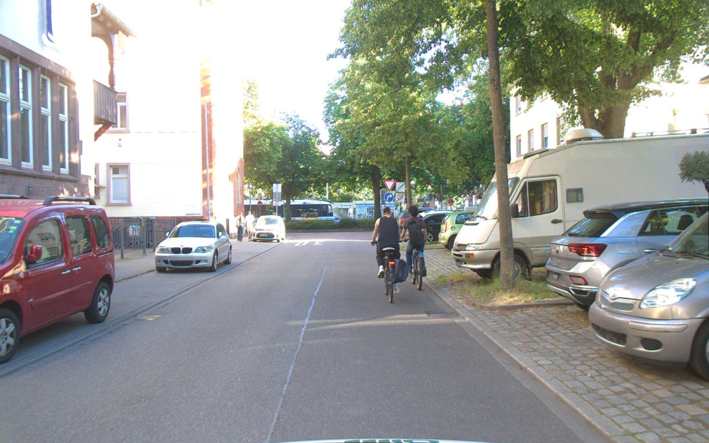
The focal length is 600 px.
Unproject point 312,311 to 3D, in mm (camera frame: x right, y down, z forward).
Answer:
(-808, 1489, 9980)

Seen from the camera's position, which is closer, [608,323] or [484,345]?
[608,323]

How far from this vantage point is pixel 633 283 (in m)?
5.83

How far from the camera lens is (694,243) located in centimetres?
633

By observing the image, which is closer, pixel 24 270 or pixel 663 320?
pixel 663 320

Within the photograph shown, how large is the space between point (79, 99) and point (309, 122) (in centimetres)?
4227

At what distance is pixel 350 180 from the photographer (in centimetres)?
5887

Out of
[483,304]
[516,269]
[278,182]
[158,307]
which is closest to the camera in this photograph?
[483,304]

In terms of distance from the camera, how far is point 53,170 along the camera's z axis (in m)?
16.0

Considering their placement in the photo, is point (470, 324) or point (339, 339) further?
point (470, 324)

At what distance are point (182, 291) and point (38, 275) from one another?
6000mm

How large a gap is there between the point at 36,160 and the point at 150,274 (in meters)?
4.19

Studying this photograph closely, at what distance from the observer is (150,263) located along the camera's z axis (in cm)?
1949

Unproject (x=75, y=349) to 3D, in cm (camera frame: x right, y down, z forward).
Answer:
(-370, 163, 774)

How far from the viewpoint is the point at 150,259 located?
20864 millimetres

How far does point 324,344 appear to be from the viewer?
7.40 m

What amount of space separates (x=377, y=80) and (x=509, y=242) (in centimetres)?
411

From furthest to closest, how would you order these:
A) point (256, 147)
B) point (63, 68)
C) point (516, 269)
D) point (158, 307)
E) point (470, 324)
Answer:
point (256, 147), point (63, 68), point (516, 269), point (158, 307), point (470, 324)

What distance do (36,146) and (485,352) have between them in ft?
42.3

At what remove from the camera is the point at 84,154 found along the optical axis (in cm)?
1732

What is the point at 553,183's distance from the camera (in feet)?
40.3

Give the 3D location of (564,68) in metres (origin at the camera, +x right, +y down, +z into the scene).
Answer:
(3.74, -2.62, 10.94)

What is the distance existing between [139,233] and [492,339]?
21193 mm
